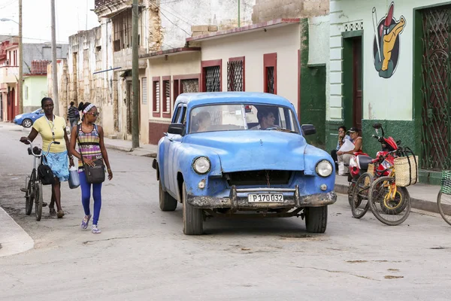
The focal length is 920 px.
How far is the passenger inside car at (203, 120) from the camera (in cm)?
1237.5
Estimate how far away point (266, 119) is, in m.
12.312
